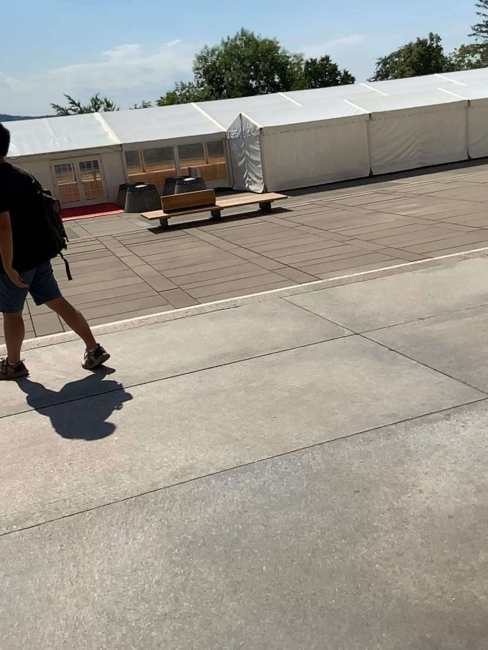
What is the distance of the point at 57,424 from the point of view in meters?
3.79

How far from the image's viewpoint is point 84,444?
11.7ft

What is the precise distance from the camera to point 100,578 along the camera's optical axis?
2.41 meters

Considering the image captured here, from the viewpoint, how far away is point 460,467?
9.29 ft

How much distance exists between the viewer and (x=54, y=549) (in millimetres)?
2636

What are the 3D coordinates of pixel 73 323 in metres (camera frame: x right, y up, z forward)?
(-1.12, 0.01, 4.60)

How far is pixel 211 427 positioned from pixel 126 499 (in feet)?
2.42

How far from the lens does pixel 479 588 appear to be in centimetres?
212

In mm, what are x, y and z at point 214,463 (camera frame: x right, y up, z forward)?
(-132, -629, 3150)

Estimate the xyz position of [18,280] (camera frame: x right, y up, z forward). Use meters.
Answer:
(-1.45, 0.28, 4.47)

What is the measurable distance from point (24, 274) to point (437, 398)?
2680mm

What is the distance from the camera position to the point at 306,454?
312 cm

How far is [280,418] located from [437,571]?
56.3 inches

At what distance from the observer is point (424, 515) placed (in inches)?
99.4

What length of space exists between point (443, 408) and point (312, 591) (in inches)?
58.7

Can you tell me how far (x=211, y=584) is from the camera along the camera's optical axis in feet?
7.51
